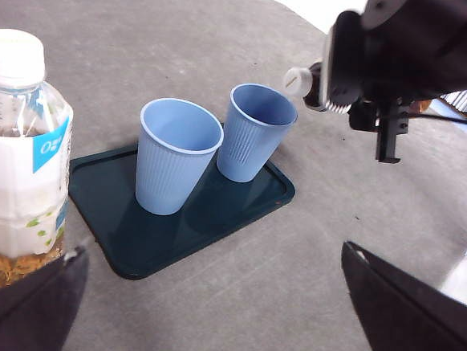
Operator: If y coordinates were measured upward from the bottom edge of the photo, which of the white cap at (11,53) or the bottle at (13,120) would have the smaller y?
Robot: the bottle
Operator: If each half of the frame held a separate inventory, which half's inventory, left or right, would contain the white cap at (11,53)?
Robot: left
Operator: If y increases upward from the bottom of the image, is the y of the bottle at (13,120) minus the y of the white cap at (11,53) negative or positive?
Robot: negative
